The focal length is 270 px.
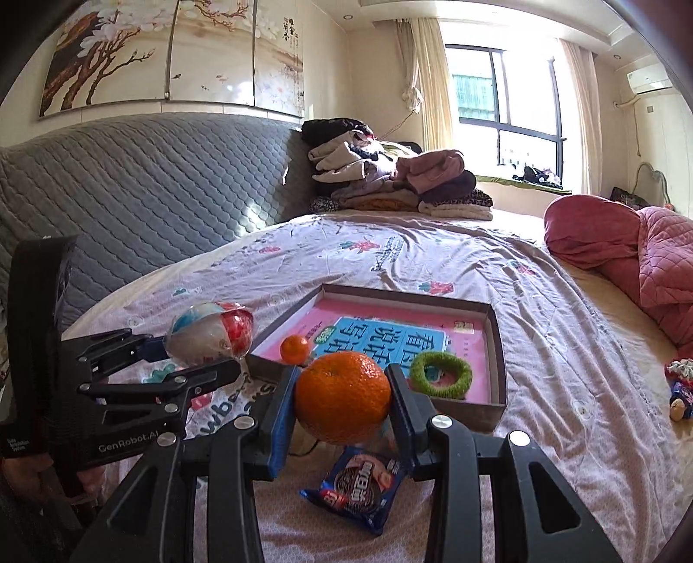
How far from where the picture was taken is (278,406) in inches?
3.27

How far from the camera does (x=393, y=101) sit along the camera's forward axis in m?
2.21

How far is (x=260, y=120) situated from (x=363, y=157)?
613 mm

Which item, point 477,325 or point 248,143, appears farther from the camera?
point 248,143

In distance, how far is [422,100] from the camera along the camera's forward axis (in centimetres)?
205.0

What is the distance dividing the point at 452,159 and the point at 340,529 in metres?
1.39

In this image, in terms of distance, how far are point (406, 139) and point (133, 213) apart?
2.62 metres

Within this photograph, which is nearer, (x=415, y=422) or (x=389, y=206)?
(x=415, y=422)

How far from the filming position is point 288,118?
5.015 feet

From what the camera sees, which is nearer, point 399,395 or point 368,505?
point 399,395

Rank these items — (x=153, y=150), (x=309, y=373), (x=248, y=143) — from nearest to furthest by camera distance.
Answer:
(x=309, y=373)
(x=153, y=150)
(x=248, y=143)

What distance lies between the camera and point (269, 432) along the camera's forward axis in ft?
0.23

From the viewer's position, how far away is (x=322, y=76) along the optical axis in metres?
1.77

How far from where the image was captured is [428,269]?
59.6cm

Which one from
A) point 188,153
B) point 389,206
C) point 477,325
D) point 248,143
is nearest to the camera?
point 477,325

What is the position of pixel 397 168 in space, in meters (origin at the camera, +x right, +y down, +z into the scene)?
(0.290, -0.732, 1.296)

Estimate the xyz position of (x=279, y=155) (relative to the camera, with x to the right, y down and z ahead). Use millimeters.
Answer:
(-337, -775, 1211)

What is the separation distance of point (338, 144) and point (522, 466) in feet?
5.23

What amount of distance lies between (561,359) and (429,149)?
261.8 cm

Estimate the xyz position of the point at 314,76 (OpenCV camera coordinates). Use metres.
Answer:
(-0.255, -1.939, 1.653)

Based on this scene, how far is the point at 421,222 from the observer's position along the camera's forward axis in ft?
3.08

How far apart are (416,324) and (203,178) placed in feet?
3.00

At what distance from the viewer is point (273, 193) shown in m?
1.19
